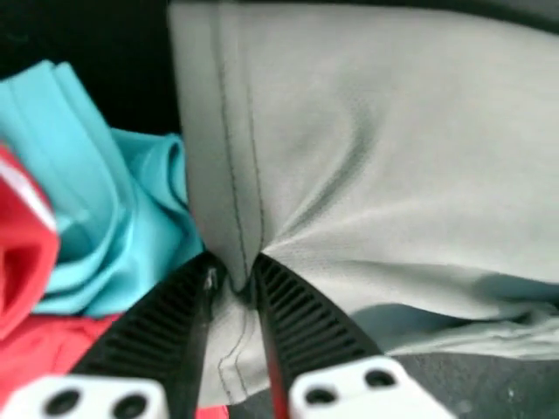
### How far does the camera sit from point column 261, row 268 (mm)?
Approx. 120 millimeters.

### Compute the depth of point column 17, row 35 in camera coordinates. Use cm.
Approx. 12.6 centimeters.

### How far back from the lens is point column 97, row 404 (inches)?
Approx. 2.6 inches.

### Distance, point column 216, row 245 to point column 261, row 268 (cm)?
Approx. 1.9 centimeters.

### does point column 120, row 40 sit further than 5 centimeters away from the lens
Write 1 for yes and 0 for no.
1

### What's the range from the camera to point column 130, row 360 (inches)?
Approx. 3.2 inches.

